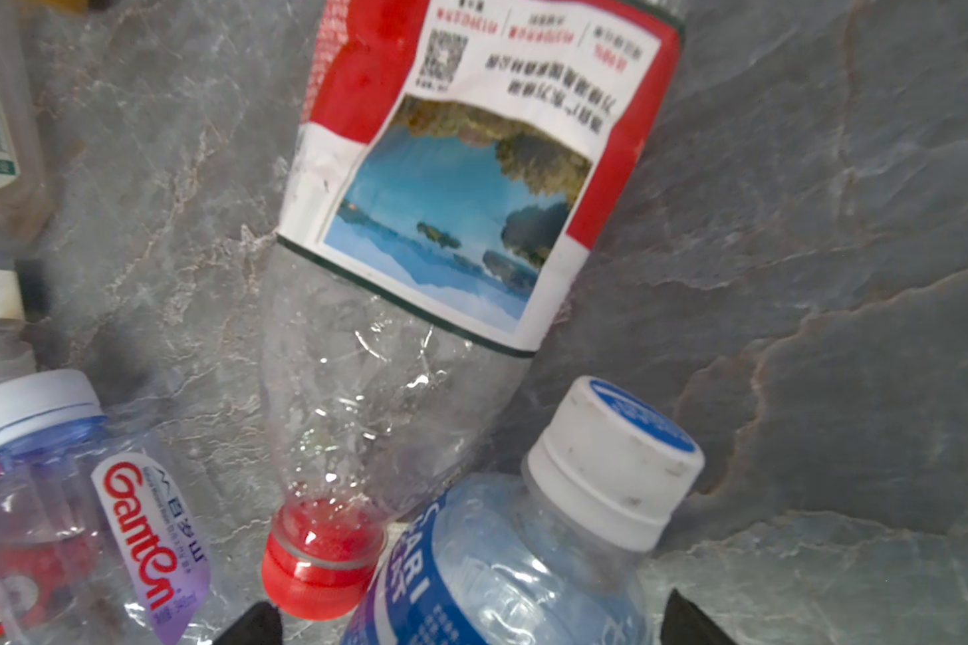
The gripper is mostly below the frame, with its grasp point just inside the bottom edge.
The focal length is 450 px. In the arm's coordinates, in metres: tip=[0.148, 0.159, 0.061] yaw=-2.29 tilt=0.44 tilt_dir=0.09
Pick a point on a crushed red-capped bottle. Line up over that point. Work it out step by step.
Crushed red-capped bottle: pixel (476, 160)
Where the gripper would land: (466, 626)
Offset right in the picture ~ 0.000 m
Offset up in the picture ~ 0.088 m
Picture right, in the arm's axes = (cos(yaw), sin(yaw)) = (cos(-2.29), sin(-2.29)) = (-0.659, -0.752)
Picture up, in the arm's axes = (-sin(yaw), cos(yaw)) = (0.752, -0.659)
Move = offset right * picture right + offset up * picture up = 0.000 * (-0.659, -0.752) + 0.088 * (0.752, -0.659) = (0.066, -0.058) m
Target = tip + move = (0.148, 0.159) + (0.066, -0.058) = (0.214, 0.101) m
Distance to move = sqrt(0.066**2 + (-0.058)**2) = 0.088 m
Lined up before the move (within 0.02 m)? 0.088 >= 0.02, so no
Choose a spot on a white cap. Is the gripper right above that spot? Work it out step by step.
White cap: pixel (614, 465)
Where the gripper would land: (466, 626)
Offset right in the picture ~ 0.028 m
Offset up in the picture ~ 0.035 m
Picture right, in the arm's axes = (cos(yaw), sin(yaw)) = (cos(-2.29), sin(-2.29)) = (-0.659, -0.752)
Picture up, in the arm's axes = (-sin(yaw), cos(yaw)) = (0.752, -0.659)
Move = offset right * picture right + offset up * picture up = 0.028 * (-0.659, -0.752) + 0.035 * (0.752, -0.659) = (0.008, -0.044) m
Target = tip + move = (0.148, 0.159) + (0.008, -0.044) = (0.156, 0.115) m
Distance to move = sqrt(0.008**2 + (-0.044)**2) = 0.045 m
Lined up (within 0.02 m)? 0.045 >= 0.02, so no
